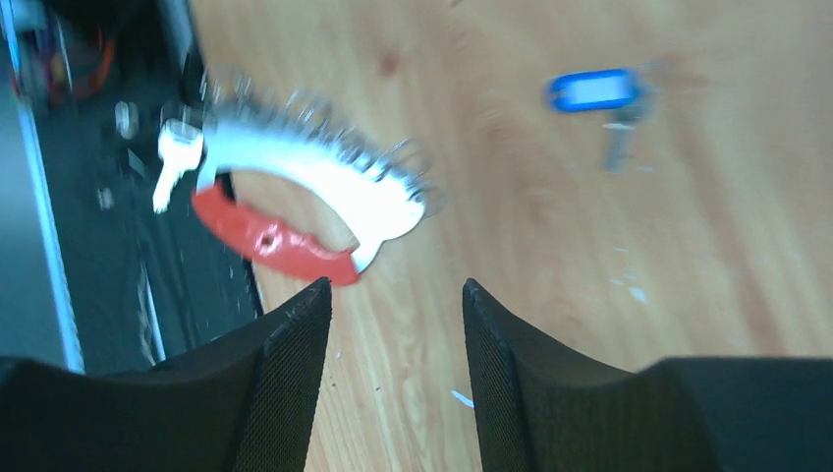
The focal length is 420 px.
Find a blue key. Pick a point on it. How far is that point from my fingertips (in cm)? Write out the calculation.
Where the fingertips would meet: at (395, 289), depth ≈ 14.9 cm
Blue key: at (599, 88), depth ≈ 24.0 cm
Forward = object depth - fingertip depth = 24.0 - 14.9 = 9.1 cm
Right of the fingertips ≈ 11.3 cm
Down from the fingertips ≈ -10.2 cm
Straight-line distance = sqrt(forward^2 + right^2 + down^2) = sqrt(9.1^2 + 11.3^2 + (-10.2)^2) = 17.7 cm
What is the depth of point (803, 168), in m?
0.228
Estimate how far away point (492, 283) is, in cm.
24.2
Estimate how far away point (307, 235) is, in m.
0.257
